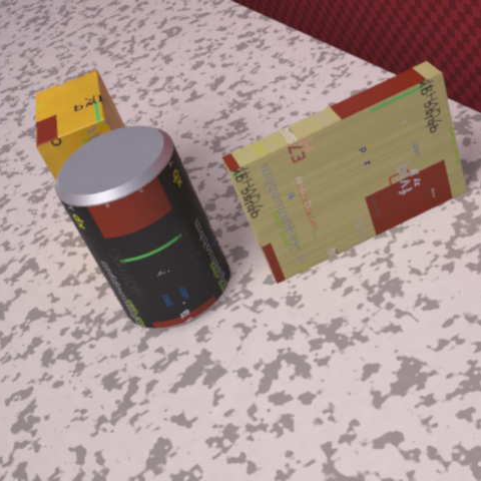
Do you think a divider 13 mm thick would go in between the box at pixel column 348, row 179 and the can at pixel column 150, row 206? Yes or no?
Yes.
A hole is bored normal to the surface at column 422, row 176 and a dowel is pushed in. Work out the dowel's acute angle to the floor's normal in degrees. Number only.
90
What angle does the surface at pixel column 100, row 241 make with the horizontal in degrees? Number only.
90
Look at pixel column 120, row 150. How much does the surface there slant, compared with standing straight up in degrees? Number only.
90
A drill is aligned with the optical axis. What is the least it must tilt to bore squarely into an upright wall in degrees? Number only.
36
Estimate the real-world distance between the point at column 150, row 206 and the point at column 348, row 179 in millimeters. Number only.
120
